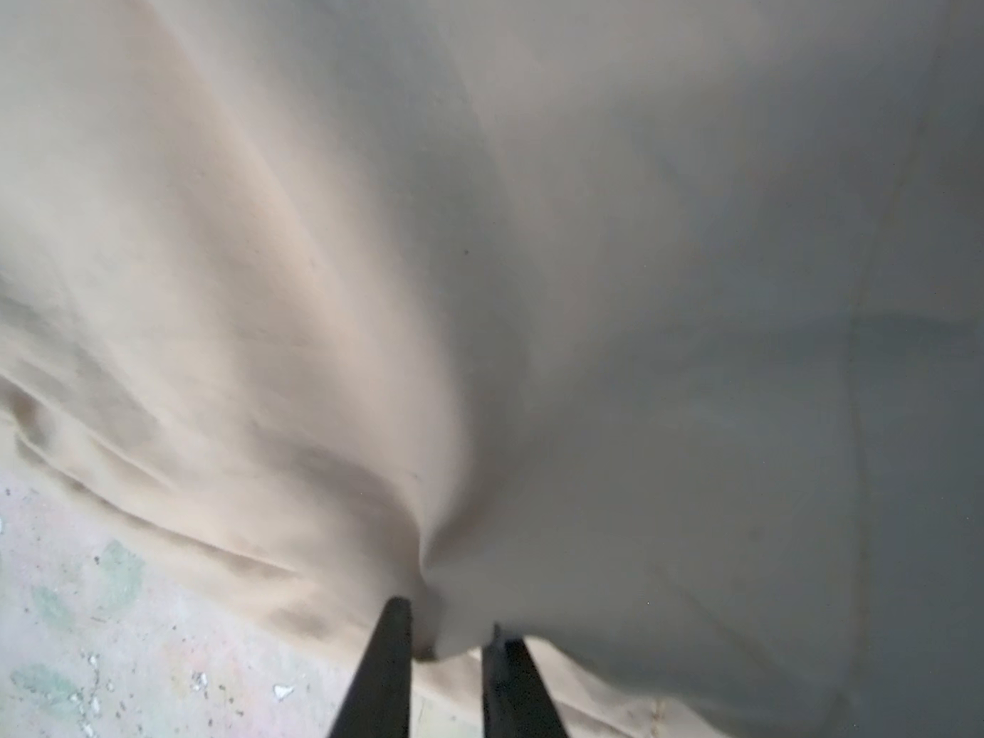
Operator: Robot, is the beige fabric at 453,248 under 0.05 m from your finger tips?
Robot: no
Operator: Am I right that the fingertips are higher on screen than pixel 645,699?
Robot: yes
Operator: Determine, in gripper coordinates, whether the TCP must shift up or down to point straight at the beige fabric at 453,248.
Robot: up
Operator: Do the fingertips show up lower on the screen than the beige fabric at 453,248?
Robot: yes
